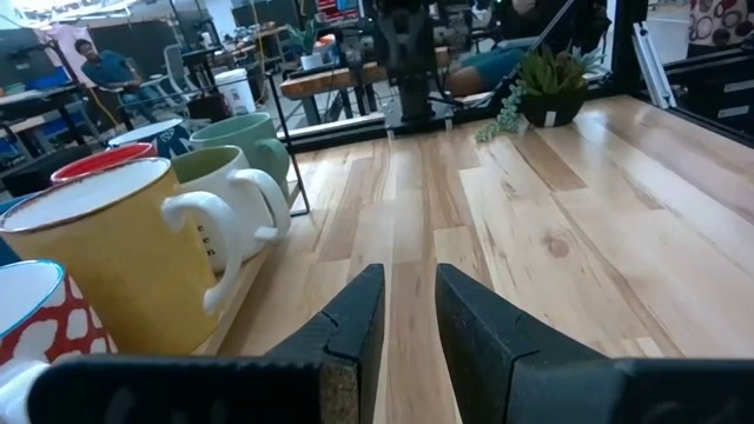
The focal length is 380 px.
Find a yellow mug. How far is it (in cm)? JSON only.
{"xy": [108, 223], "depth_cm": 20.5}
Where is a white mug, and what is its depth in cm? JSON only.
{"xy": [229, 174], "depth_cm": 31.2}
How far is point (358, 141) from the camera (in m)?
0.736
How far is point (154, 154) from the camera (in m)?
0.373
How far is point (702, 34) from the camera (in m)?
2.377
